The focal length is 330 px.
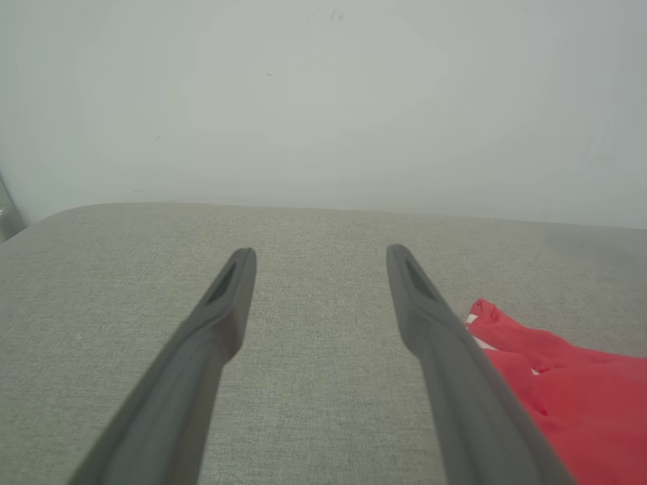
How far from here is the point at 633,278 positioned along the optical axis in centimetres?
35.7

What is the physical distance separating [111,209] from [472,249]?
0.490 metres

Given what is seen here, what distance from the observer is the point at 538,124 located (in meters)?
0.580

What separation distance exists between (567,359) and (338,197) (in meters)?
0.488

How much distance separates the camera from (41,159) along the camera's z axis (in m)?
0.656

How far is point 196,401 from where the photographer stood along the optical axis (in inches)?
2.53

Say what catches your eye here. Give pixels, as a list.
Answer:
- garment [615,404]

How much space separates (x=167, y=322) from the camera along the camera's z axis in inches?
11.09

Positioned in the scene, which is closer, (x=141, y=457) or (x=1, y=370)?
(x=141, y=457)

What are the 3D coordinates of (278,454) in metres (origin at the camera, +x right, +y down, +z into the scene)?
(-0.027, 0.126, 0.200)

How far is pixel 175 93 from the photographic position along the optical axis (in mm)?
573

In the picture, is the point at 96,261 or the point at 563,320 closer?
the point at 563,320

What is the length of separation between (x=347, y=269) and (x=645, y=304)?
30.9cm

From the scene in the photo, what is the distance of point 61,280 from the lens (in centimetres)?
32.8

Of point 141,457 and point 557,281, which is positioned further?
point 557,281

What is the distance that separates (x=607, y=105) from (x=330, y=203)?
0.543 meters

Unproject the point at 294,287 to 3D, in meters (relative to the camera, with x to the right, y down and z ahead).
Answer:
(-0.027, 0.043, 0.321)

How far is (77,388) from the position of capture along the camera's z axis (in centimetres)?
23.2
